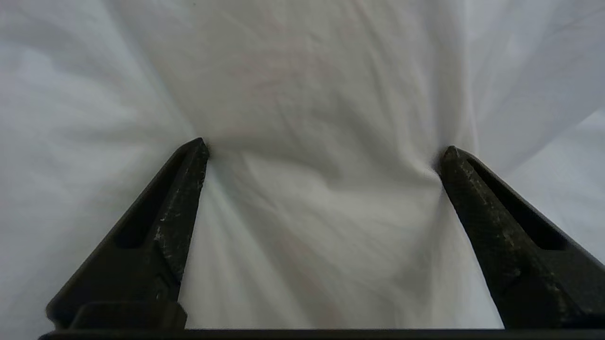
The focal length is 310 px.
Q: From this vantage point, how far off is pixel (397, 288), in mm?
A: 135 mm
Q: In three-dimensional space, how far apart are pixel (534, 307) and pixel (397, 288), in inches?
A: 2.6 in
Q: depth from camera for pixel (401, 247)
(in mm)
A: 133 mm
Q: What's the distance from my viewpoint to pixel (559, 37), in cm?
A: 16.3 cm
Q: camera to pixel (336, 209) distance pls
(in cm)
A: 12.6 cm
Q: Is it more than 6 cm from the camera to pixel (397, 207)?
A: Yes
